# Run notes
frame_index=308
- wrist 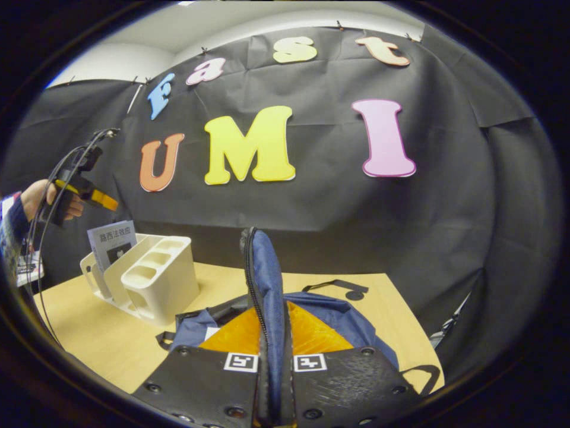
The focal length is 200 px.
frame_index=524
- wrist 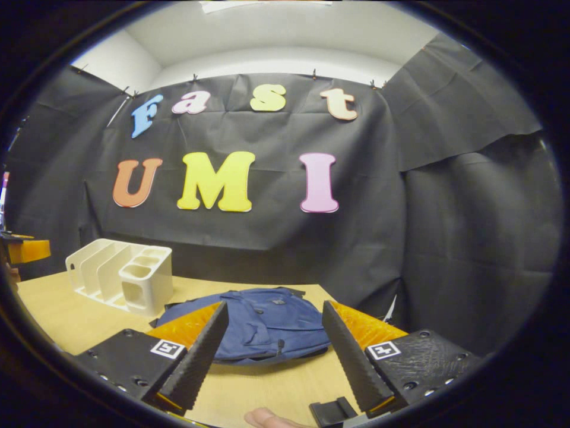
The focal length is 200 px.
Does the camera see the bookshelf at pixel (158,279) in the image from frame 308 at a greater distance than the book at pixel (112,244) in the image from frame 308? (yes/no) No
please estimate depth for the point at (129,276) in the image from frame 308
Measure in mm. I'd say 323 millimetres.
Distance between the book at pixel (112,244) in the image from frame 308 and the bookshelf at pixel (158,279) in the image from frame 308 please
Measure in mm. Straight line: 270 millimetres.
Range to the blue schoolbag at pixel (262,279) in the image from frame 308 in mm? Depth: 132 millimetres.
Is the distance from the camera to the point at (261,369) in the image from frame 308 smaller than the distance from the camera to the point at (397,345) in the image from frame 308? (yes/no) Yes
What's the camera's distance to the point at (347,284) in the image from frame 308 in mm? The camera is 562 millimetres from the point at (347,284) in the image from frame 308.
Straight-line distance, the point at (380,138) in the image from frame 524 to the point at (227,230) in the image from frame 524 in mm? Somewhere around 894 millimetres.
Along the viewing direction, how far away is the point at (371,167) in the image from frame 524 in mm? It's about 838 millimetres away.
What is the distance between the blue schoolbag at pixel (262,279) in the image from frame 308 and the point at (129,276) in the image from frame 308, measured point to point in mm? About 407 millimetres apart.
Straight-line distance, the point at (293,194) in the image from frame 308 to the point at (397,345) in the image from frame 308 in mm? ~547 millimetres
